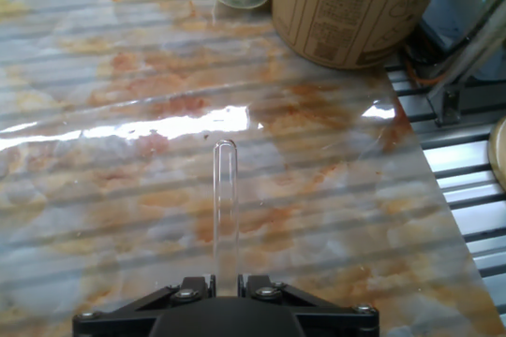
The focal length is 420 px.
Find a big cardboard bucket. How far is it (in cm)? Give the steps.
Pixel: (345, 33)
Opposite edges: (279, 34), (409, 34)
Apparent size = 409 − 279 = 130 px
Actual size ≈ 16.3 cm
Distance = focal length × actual size ÷ apparent size = 420 × 16.3 ÷ 130 = 52.7 cm
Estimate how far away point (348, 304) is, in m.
0.445
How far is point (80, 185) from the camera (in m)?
0.481
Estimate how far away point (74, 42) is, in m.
0.563
